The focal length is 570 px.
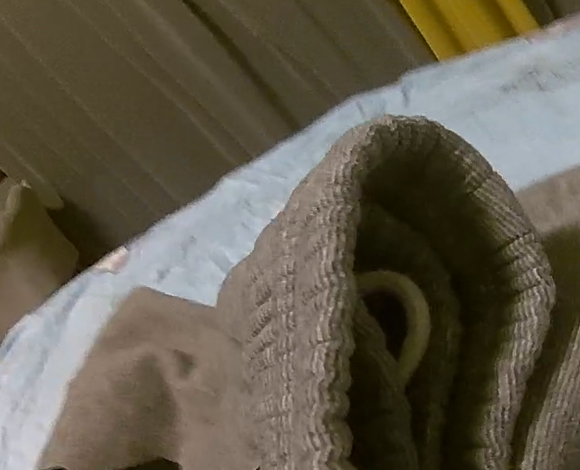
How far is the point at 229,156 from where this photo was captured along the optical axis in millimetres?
1497

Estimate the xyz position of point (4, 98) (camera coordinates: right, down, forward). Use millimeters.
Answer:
(-889, -445, 1611)

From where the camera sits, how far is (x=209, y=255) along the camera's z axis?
50.9 centimetres

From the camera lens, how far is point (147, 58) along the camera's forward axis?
1370 mm

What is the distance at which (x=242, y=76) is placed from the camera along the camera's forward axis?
1.327 metres

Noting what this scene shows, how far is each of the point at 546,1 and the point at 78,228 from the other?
158.2 cm

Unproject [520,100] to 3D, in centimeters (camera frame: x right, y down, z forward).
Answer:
(14.2, -9.0, 34.3)

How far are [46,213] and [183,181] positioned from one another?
48.2 centimetres

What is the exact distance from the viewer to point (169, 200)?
1683mm

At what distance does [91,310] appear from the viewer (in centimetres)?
66.8

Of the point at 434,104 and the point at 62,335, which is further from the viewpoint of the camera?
the point at 62,335

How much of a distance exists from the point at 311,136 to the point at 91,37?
1.052 m

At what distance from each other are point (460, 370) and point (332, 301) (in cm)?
3.6

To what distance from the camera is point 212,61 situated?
1.321 m

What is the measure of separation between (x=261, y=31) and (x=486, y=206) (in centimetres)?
121.1

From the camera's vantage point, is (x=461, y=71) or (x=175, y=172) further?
(x=175, y=172)

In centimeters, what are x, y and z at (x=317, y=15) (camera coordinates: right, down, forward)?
(4.2, -46.3, 115.9)

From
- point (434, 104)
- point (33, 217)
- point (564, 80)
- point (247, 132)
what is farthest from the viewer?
point (33, 217)

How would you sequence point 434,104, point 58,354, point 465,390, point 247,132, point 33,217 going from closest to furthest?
point 465,390 < point 434,104 < point 58,354 < point 247,132 < point 33,217

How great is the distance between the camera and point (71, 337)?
2.156ft

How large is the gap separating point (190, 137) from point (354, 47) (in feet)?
1.706

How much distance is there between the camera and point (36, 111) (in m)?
1.609

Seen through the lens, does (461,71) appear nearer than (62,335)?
Yes
